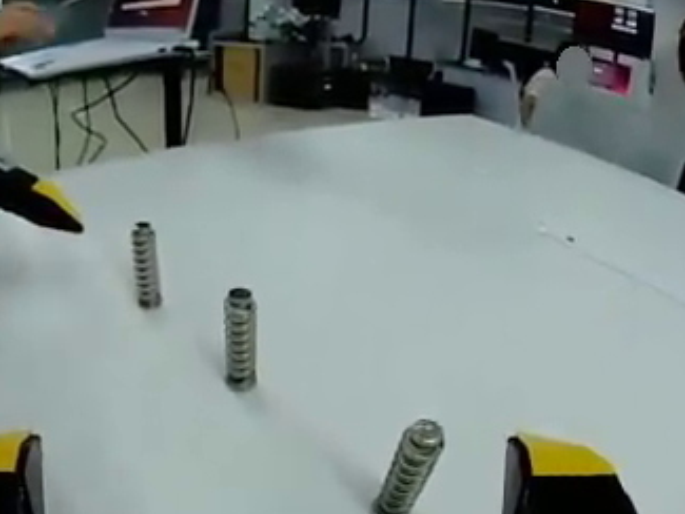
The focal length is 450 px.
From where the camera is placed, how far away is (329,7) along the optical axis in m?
4.993

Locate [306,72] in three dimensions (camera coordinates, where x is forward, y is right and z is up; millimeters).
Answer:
(4920, -359, 2153)

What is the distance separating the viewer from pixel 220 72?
4.971m

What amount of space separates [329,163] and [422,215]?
18.9 cm

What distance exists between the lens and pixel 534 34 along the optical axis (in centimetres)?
423.4

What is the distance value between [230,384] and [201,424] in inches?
1.26

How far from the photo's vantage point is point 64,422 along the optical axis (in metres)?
0.181

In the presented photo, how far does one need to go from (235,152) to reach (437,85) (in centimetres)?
451.0

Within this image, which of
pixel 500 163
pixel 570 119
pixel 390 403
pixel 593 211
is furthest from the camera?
pixel 570 119

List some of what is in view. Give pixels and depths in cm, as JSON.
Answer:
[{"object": "leaning pin", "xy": [409, 472], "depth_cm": 15.3}]

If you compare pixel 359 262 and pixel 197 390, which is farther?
pixel 359 262

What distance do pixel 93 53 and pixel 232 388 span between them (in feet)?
1.968

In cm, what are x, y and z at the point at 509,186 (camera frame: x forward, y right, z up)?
(62.4, 24.8, 10.1)

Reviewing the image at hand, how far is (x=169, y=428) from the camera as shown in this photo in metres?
0.193

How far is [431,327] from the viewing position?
0.978 ft

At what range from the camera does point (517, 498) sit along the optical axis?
75mm

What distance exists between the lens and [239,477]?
0.177 m
